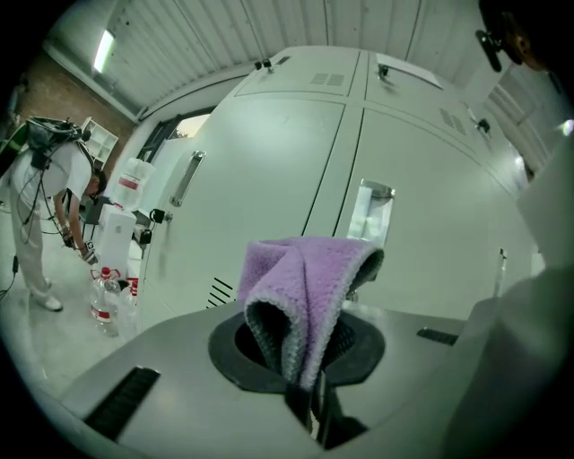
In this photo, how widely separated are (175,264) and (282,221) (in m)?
0.180

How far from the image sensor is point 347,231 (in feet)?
0.439

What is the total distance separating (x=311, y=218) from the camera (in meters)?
0.144

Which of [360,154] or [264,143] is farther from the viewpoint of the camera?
[264,143]

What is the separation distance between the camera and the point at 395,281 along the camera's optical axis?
0.114m

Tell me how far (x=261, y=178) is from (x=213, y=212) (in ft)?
0.258

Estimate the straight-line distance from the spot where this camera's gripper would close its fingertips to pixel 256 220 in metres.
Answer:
0.089

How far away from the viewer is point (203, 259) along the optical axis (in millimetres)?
160

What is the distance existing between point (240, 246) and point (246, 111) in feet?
0.820

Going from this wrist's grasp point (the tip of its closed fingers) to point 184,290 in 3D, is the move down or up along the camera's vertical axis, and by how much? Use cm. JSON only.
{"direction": "down", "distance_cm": 3.9}

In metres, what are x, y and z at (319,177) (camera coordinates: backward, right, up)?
(-0.151, 0.035, 0.059)

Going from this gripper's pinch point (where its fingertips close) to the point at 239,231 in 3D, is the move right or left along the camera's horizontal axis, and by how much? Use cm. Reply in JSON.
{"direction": "left", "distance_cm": 6.8}

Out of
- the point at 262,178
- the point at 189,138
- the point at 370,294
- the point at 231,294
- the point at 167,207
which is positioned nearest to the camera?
the point at 370,294

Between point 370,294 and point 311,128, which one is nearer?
point 370,294

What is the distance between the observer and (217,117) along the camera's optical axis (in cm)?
21.9

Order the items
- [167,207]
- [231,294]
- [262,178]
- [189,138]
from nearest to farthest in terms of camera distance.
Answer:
[231,294]
[262,178]
[167,207]
[189,138]

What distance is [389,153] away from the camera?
0.140 metres

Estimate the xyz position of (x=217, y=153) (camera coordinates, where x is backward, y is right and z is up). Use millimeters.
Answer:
(-191, -119, 123)

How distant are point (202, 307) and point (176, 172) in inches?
9.73

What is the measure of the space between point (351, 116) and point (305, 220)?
0.591ft

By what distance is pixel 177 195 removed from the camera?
0.634 feet

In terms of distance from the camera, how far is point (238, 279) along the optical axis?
146 millimetres

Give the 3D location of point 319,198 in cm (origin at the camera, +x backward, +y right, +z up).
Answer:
(-14.6, 3.4, 3.3)

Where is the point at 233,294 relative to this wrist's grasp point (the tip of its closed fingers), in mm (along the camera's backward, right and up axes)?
(-34, -74, -25)

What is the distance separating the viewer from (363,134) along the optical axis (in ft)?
0.497

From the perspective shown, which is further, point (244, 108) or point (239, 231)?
point (244, 108)

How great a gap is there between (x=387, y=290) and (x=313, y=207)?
119 mm
